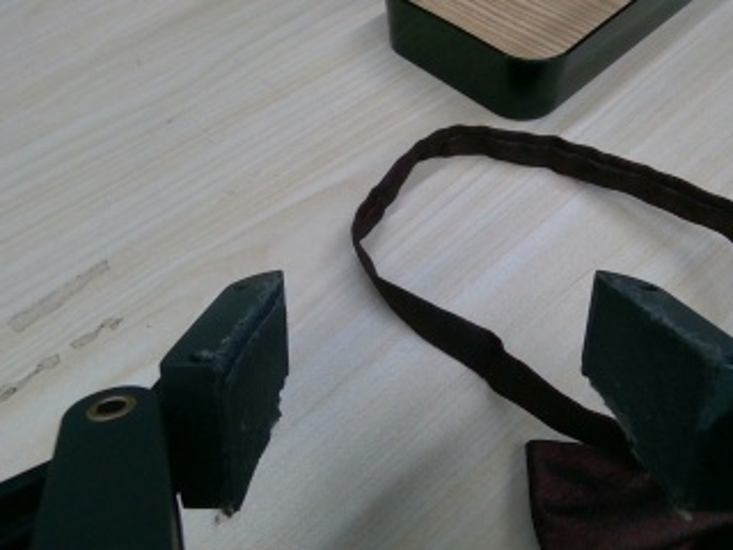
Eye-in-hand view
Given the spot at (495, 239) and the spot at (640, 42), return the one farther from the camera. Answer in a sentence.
The more distant is the spot at (640, 42).
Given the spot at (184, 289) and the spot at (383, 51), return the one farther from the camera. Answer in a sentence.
The more distant is the spot at (383, 51).
